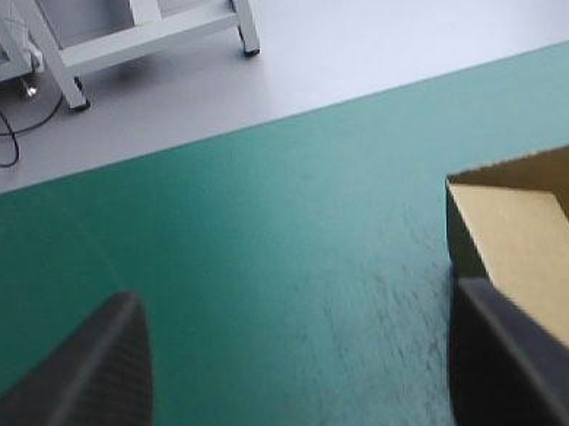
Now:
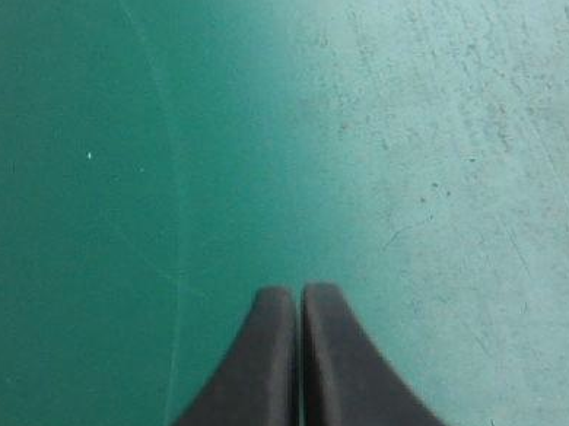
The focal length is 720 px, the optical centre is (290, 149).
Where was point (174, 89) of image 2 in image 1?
[169, 379]
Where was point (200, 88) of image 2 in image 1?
[193, 378]
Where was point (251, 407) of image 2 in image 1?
on the gripper
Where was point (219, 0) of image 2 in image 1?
[211, 291]
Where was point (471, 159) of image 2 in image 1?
out of view
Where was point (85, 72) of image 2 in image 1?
hidden
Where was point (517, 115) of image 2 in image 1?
hidden
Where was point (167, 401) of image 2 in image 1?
out of view
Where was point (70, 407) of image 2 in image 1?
out of view
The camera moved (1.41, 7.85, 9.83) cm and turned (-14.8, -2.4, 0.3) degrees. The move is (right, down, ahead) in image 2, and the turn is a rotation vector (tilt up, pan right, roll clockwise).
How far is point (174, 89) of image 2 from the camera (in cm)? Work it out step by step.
Same point in image 1: (169, 379)
Lens distortion: small
Corrected for the turn = (169, 379) rotated by (14.8, 2.4, -0.3) degrees = (205, 185)
Disparity in y = 185 − 89 = 96 px
Pixels from centre = 185 − 149 = 36 px
Depth = (focal length × move down − pixels from centre × move ahead) / disparity = (720 × 7.85 − 36 × 9.83) / 96 = (5652 − 353.88) / 96 = 5298.12 / 96 = 55.2 cm
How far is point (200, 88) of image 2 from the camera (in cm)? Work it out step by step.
Same point in image 1: (193, 378)
Lens distortion: small
Corrected for the turn = (193, 378) rotated by (14.8, 2.4, -0.3) degrees = (228, 185)
Disparity in y = 185 − 88 = 97 px
Pixels from centre = 185 − 149 = 36 px
Depth = (focal length × move down − pixels from centre × move ahead) / disparity = (720 × 7.85 − 36 × 9.83) / 97 = (5652 − 353.88) / 97 = 5298.12 / 97 = 54.6 cm
